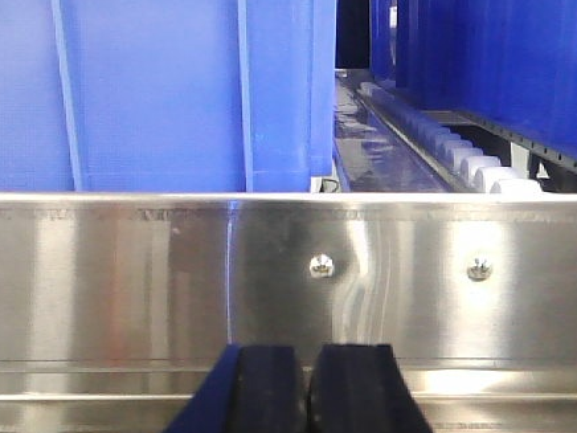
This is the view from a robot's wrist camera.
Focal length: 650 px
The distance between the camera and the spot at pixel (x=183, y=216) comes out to 244 mm.
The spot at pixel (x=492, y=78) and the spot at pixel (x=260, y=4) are 419 mm apart.
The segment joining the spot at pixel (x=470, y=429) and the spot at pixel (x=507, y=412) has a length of 17 mm.
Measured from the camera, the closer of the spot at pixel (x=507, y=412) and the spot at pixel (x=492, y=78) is the spot at pixel (x=507, y=412).
